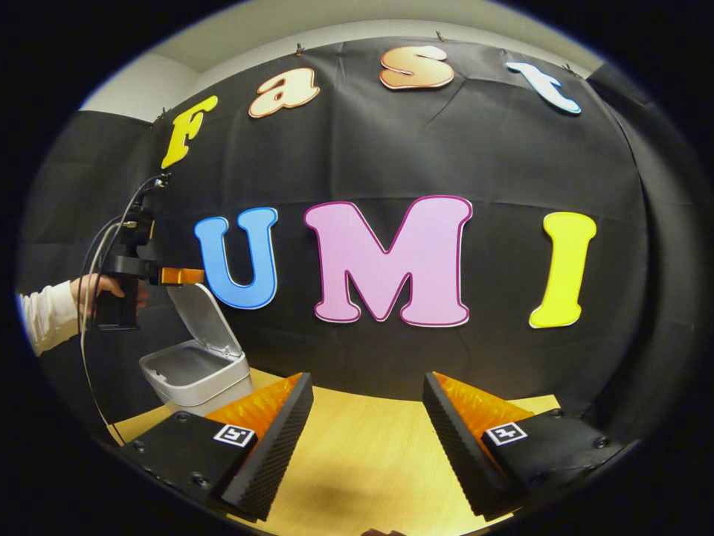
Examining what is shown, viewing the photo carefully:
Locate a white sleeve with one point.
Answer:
(49, 317)

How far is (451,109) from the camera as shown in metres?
0.39

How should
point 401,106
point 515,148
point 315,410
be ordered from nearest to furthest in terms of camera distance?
point 515,148 → point 401,106 → point 315,410

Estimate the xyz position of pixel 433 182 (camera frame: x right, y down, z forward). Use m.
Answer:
(0.148, -0.191, 0.426)

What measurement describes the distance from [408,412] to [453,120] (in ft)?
2.75

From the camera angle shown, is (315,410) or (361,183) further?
(315,410)

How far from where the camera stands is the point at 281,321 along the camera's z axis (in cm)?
62.2

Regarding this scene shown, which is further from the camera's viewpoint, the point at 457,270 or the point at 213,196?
the point at 213,196

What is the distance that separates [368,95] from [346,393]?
951 mm

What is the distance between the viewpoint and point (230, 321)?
68.2cm

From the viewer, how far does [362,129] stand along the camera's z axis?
1.471 ft

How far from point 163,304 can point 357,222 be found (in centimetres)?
88.6

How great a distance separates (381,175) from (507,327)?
466 mm

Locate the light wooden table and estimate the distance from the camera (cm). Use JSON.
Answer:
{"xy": [372, 454], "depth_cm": 38.7}

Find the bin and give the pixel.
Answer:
(198, 376)

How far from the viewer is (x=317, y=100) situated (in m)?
0.47

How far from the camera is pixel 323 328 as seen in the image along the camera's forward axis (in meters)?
0.58

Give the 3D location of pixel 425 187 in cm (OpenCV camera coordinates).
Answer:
(13.2, -17.9, 43.2)

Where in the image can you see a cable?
(82, 336)

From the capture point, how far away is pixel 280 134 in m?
0.51

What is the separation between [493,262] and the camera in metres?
0.42
